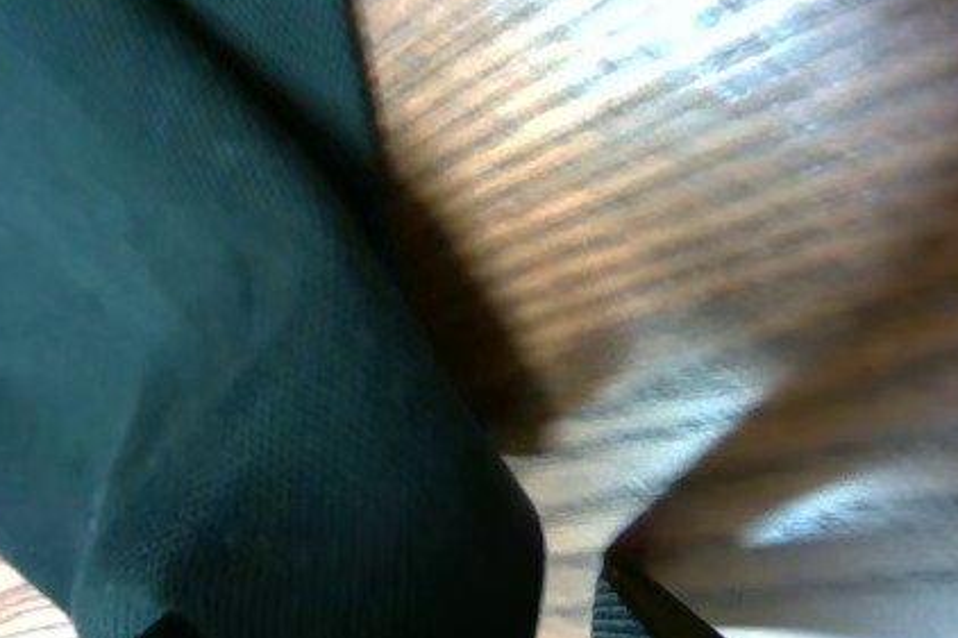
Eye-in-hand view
1. Does the hand's line of travel pass the black fabric at column 55, row 303 at a distance of 2 in or less? Format: JSON
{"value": false}
